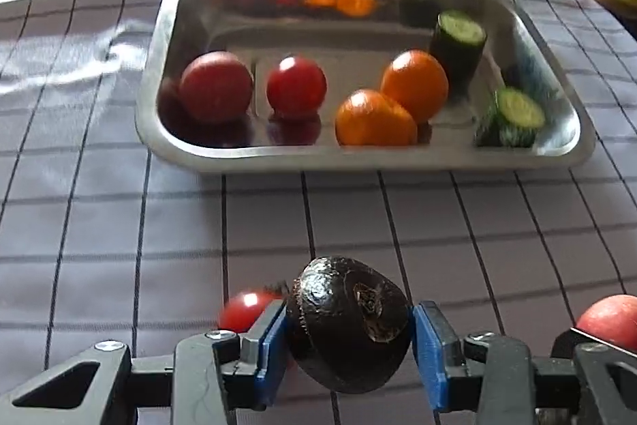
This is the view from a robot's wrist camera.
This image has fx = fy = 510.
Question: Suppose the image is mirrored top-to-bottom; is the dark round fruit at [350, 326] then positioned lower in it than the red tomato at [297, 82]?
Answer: No

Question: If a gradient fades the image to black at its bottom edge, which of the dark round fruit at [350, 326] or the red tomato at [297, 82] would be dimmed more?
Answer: The dark round fruit

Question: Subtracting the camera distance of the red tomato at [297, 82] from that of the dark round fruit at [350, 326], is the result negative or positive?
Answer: Negative

